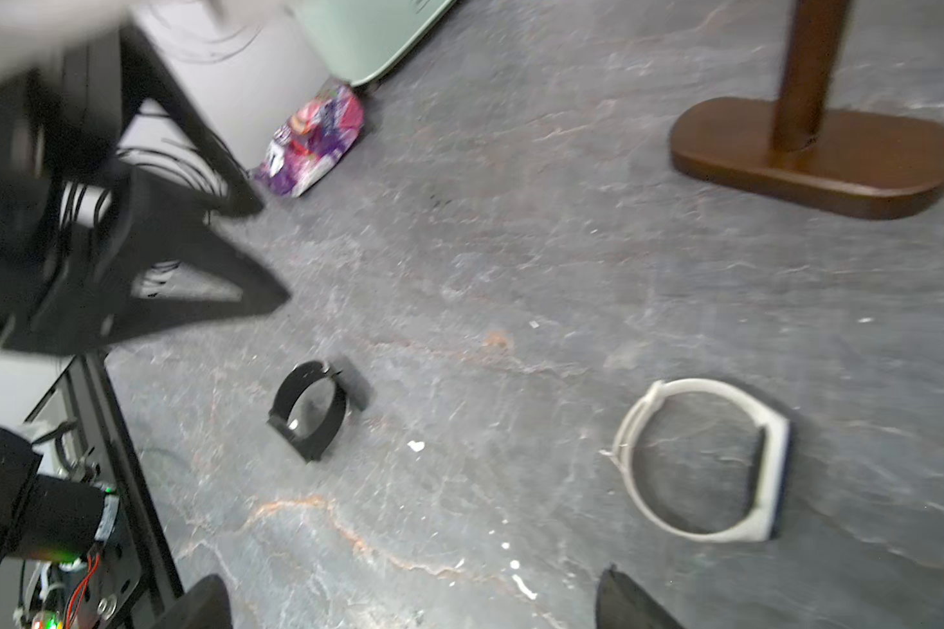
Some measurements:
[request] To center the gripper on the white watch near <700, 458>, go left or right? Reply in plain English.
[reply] To center on the white watch near <700, 458>, the arm must translate right.
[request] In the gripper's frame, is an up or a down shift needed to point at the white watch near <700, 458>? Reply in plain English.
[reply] To aim directly at the white watch near <700, 458>, the end effector must shift, in its own frame, down.
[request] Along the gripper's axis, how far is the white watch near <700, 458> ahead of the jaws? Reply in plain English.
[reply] Ignoring sideways offset, the white watch near <700, 458> is ahead of the fingertips along the gripper's pointing direction by 9.7 cm.
